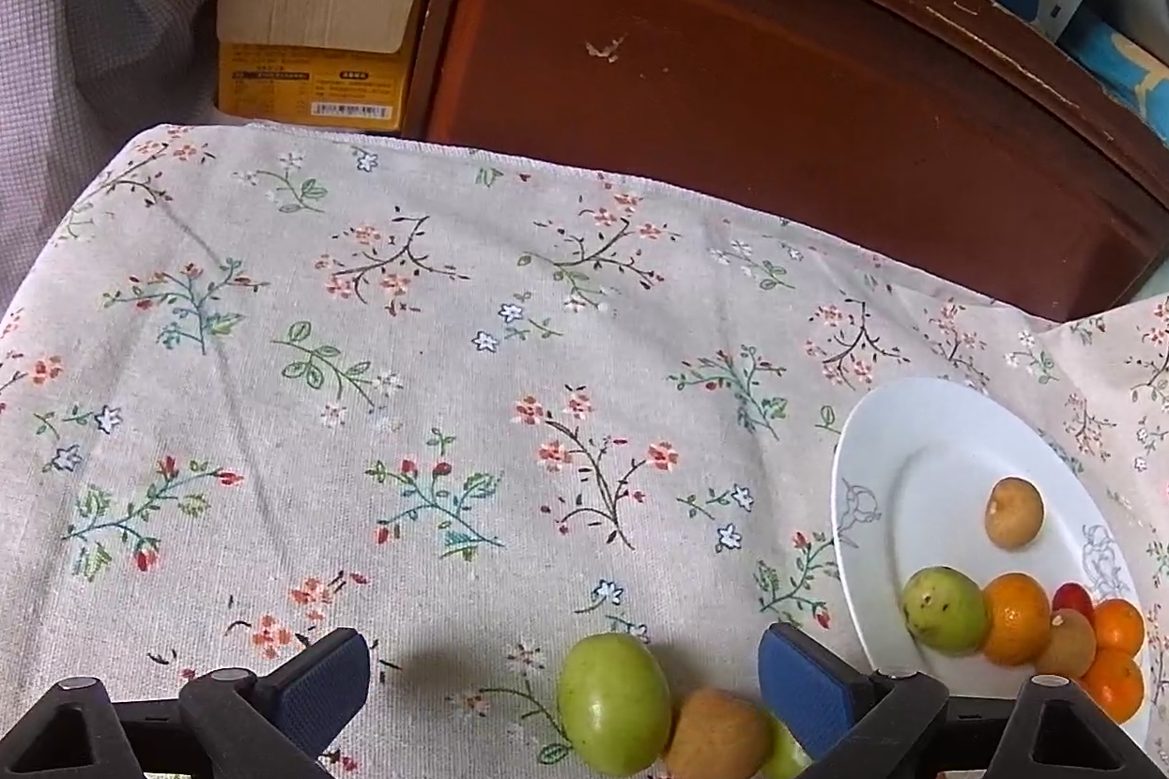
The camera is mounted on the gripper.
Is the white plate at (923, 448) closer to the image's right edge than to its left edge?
Yes.

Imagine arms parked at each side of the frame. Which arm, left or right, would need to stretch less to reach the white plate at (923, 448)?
Right.

